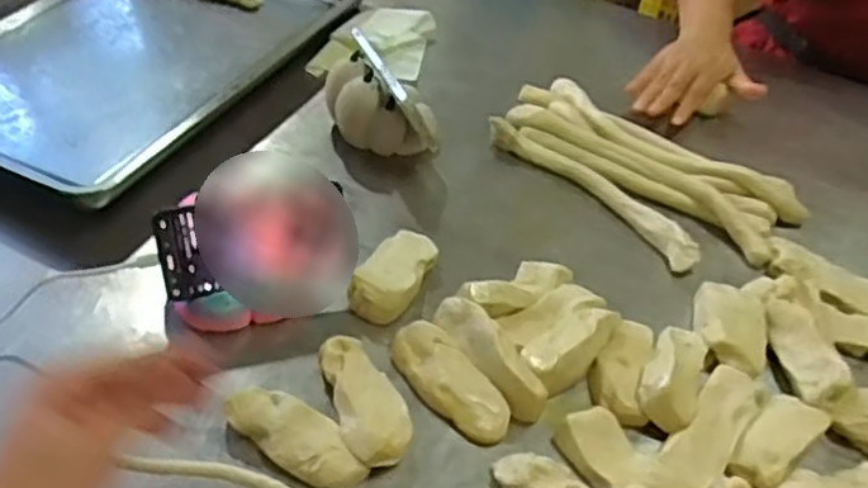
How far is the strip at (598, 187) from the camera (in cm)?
87.0
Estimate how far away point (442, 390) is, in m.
0.646
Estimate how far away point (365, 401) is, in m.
0.630
